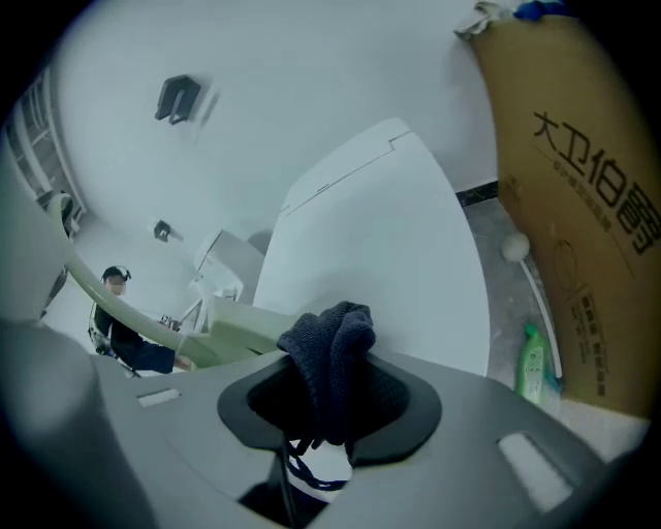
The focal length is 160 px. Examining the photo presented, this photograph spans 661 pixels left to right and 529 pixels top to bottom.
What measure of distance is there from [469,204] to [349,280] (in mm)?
785

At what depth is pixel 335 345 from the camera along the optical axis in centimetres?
8.6

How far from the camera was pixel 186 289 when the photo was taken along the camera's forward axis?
1.43 metres

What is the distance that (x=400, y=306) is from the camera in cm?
13.0

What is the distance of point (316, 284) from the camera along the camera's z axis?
21.4cm

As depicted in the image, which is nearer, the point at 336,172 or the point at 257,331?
the point at 257,331

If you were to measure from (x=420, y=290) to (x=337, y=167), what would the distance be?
0.34 metres

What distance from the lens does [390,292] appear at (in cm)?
14.1

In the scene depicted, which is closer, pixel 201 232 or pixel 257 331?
pixel 257 331

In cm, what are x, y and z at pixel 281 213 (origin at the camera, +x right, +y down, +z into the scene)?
(-15.3, -17.2, 45.3)

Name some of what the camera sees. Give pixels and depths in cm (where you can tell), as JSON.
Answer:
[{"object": "cloth", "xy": [333, 346], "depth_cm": 8.6}, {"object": "brush", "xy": [515, 247]}]

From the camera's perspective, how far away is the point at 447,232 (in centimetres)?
12.4

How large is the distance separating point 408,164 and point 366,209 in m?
0.10

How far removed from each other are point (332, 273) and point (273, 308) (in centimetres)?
13.7

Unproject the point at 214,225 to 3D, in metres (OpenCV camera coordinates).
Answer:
(-0.809, -0.300, 0.912)

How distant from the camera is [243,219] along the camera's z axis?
849 mm

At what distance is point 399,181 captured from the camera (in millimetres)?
191

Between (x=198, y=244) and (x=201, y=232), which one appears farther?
(x=198, y=244)
